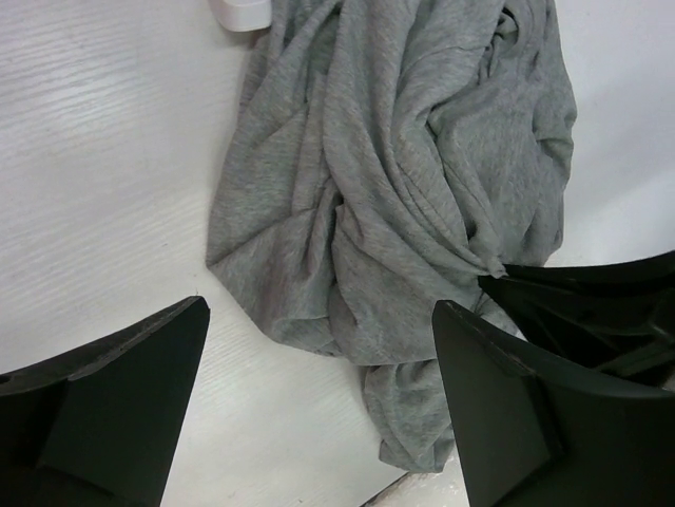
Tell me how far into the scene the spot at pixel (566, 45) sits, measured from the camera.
Approximately 0.339 meters.
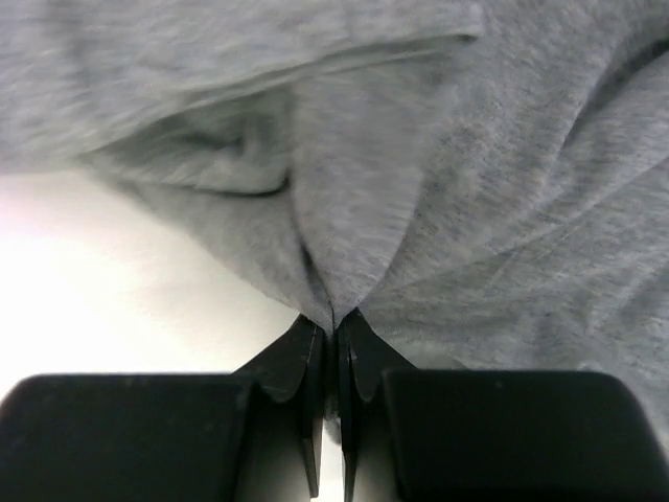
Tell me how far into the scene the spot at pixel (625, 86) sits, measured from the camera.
Approximately 0.136 meters.
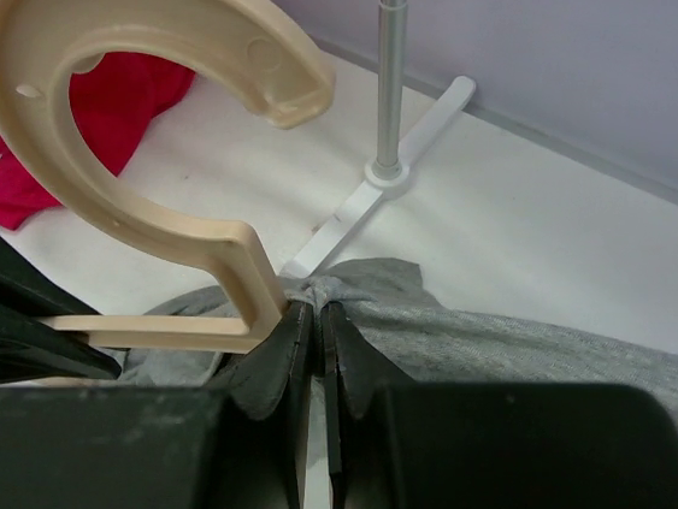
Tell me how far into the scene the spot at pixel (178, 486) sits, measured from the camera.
Approximately 0.036 meters.
